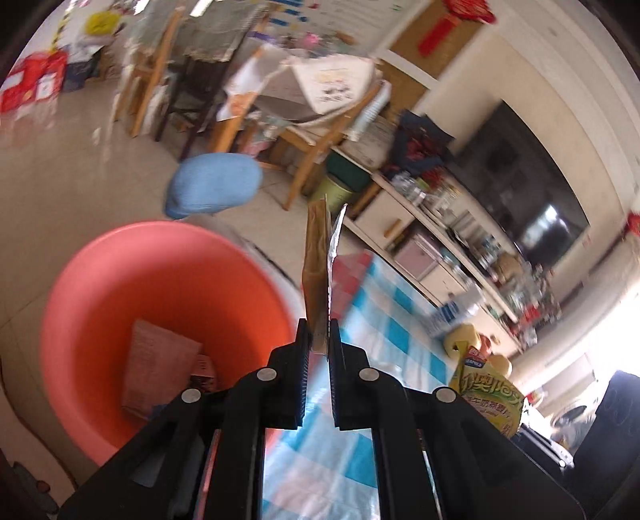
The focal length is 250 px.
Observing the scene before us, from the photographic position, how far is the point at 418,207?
53.89 inches

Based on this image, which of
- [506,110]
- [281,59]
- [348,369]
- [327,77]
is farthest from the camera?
[506,110]

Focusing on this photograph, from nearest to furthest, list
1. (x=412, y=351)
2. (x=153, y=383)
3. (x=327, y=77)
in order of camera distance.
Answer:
(x=153, y=383) < (x=412, y=351) < (x=327, y=77)

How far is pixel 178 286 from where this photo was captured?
234 millimetres

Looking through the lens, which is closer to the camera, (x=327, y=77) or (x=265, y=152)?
(x=327, y=77)

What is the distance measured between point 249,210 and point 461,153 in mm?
1351

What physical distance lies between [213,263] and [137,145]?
4.584 feet

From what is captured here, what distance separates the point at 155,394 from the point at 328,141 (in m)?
1.231

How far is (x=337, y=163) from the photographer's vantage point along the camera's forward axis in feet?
4.739

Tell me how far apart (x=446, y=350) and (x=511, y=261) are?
5.004 ft

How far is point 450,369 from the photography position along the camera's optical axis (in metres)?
0.410

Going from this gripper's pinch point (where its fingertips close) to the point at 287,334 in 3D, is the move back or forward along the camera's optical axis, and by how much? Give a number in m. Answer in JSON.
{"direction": "forward", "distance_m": 0.072}

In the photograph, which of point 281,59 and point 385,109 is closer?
point 281,59

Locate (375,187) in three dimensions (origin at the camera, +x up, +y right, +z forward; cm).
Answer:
(45.5, 31.7, 137.5)

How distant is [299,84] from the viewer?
848 mm

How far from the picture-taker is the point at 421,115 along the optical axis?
1.306m

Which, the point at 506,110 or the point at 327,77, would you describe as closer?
the point at 327,77

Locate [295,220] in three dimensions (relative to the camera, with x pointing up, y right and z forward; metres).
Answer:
(0.255, -0.148, 1.385)

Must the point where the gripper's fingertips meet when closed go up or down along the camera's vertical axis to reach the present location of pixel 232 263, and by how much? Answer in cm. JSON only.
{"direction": "up", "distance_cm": 3.6}

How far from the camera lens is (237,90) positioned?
82.7cm

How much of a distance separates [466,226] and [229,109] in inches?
64.90

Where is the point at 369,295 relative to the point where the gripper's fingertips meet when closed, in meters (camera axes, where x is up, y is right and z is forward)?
(-0.017, 0.081, 0.284)

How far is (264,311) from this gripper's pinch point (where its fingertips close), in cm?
10.8

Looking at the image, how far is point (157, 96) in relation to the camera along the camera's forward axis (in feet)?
3.090

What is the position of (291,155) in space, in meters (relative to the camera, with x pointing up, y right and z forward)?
(0.818, -0.230, 1.706)

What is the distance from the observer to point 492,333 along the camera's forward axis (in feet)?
4.771

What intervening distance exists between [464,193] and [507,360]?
52.50 inches
